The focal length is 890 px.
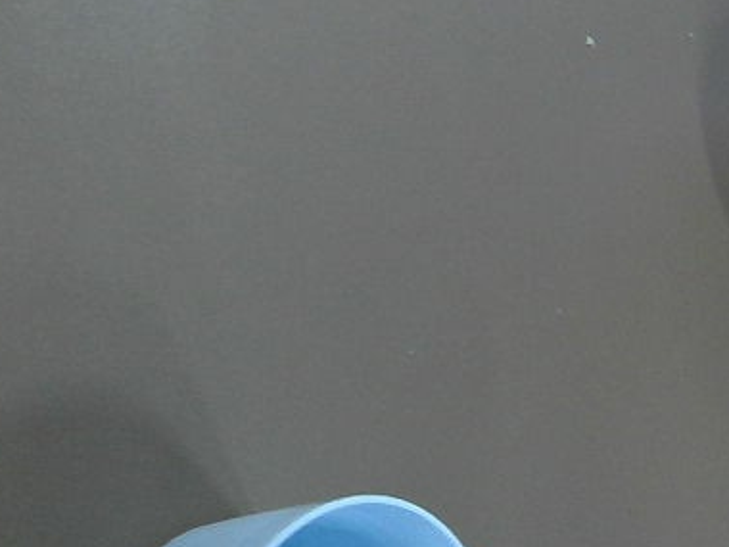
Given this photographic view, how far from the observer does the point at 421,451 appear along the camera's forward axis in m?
0.320

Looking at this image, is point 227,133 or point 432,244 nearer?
point 227,133

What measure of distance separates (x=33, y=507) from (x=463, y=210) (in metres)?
0.189

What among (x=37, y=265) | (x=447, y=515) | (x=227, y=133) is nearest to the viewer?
(x=37, y=265)

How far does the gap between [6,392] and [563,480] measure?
0.214 metres

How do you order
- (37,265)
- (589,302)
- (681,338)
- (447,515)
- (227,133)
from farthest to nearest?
1. (681,338)
2. (589,302)
3. (447,515)
4. (227,133)
5. (37,265)

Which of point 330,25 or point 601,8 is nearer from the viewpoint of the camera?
point 330,25

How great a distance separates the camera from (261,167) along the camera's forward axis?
303 millimetres

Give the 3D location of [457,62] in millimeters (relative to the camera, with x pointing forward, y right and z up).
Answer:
(366, 38, 87)

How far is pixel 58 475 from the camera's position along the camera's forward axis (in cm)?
24.9

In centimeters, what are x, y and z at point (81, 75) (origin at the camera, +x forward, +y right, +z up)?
(27.3, -8.7, 6.1)

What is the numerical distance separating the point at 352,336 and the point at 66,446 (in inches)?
4.04

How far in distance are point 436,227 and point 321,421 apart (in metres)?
0.090

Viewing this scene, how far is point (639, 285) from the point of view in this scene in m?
0.404

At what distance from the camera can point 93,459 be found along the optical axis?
255 millimetres

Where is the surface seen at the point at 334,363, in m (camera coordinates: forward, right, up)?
(0.306, -0.010, -0.031)

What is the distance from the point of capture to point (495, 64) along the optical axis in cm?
37.8

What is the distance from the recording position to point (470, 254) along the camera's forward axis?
350mm

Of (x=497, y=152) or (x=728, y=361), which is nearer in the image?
(x=497, y=152)

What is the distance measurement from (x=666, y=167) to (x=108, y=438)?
0.979 ft

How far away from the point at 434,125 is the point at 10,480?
20.0 centimetres

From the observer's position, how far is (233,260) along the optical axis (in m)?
0.291

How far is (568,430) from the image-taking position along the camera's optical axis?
362 millimetres
